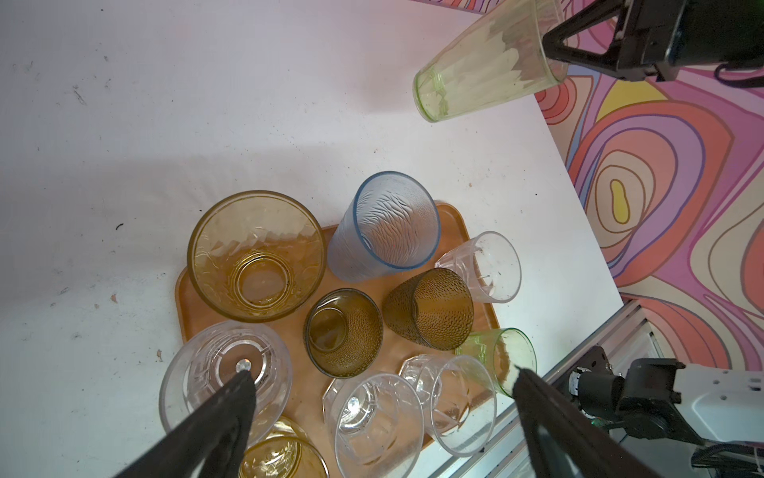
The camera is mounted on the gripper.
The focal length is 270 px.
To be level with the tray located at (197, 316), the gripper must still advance 14.5 cm.
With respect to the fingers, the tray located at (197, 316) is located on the left.
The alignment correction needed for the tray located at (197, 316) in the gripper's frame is 18.3 cm left and 10.0 cm down.
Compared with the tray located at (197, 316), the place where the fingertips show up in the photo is lower.
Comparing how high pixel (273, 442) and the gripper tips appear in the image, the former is lower.
